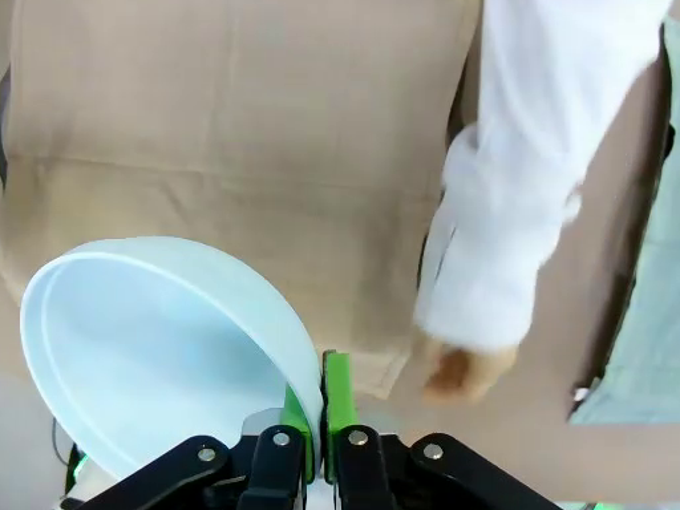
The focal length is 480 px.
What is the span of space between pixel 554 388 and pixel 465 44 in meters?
0.311

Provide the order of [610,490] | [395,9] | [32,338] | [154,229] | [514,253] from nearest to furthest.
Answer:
[32,338]
[514,253]
[395,9]
[154,229]
[610,490]

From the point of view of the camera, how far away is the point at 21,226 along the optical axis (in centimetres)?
41.4

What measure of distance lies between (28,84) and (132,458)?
37.9 cm

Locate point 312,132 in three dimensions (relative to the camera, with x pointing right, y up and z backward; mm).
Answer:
(-20, 95, -364)

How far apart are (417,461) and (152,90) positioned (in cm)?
36.6

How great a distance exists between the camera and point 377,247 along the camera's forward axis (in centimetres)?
38.6

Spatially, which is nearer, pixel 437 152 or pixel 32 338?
pixel 32 338

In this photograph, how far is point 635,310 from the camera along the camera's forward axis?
0.362 meters

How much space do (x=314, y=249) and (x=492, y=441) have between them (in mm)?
256

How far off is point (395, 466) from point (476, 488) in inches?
0.86

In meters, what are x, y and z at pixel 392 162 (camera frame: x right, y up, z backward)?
(0.041, 0.071, -0.365)

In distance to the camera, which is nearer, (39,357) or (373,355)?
(39,357)

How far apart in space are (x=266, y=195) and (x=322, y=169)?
50 mm

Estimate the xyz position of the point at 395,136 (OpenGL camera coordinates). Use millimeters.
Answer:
(43, 90, -359)

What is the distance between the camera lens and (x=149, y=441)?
16.6 cm

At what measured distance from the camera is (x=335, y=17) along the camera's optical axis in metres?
0.338

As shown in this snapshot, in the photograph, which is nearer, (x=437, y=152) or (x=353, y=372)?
(x=437, y=152)

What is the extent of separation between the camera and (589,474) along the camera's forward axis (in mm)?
436

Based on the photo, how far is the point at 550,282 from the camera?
1.260 ft

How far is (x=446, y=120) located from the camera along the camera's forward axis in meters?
0.351

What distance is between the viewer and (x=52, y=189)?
399 mm

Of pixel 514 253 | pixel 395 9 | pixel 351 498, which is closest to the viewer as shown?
pixel 351 498
